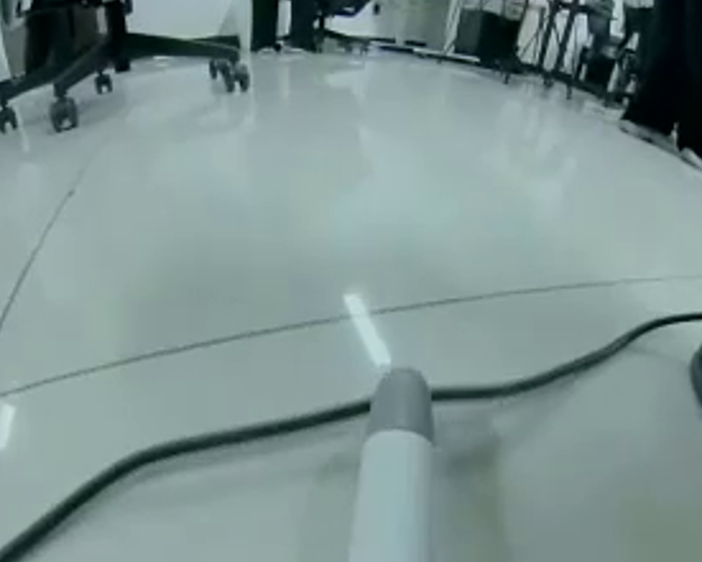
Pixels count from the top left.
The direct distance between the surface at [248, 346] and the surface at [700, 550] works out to 9.3 in.
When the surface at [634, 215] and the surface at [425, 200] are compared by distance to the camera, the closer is the surface at [425, 200].
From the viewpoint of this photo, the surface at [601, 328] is 8.7 in away.
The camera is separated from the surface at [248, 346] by 7.5 in.
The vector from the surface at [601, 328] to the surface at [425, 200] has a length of 7.6 in.
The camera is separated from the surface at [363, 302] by 8.8 in.
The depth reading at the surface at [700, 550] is 4.0 in.
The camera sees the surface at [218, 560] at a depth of 4.0 in.
